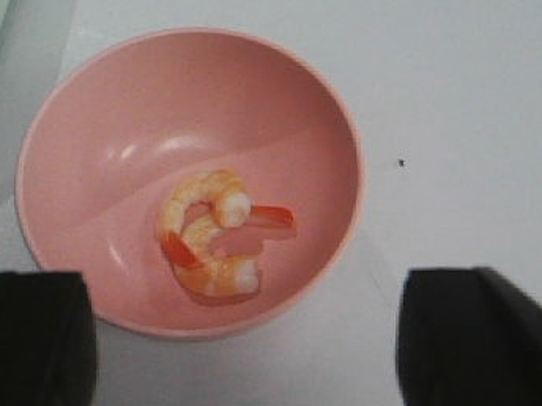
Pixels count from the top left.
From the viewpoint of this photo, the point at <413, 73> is 0.383 metres away.
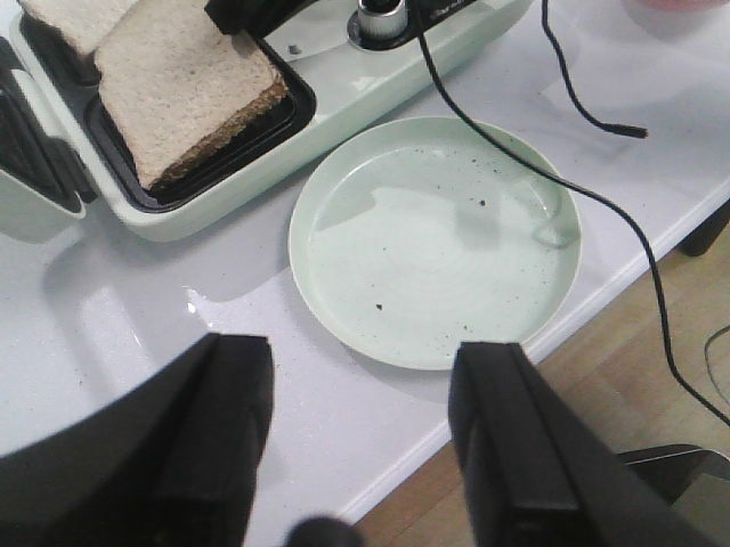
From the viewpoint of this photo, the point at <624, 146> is 0.404 metres away.
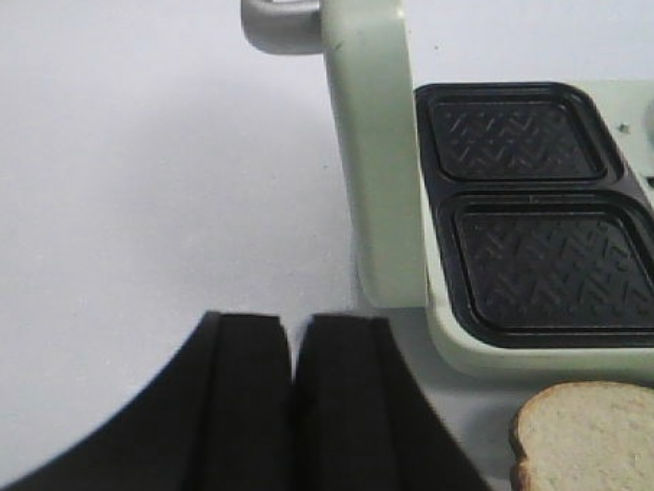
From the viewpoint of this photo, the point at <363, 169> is 0.284 metres away.
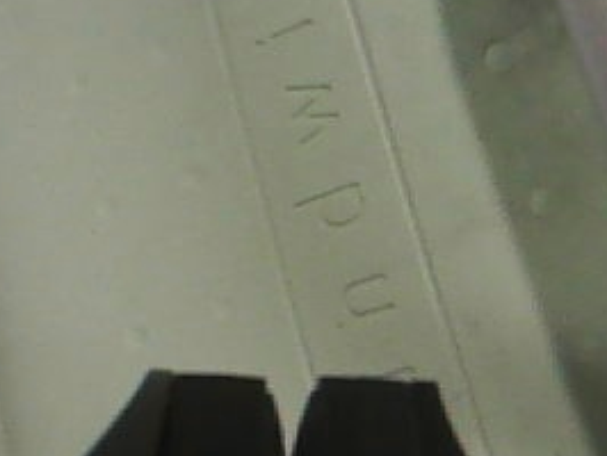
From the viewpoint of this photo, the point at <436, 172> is 0.166 metres away.
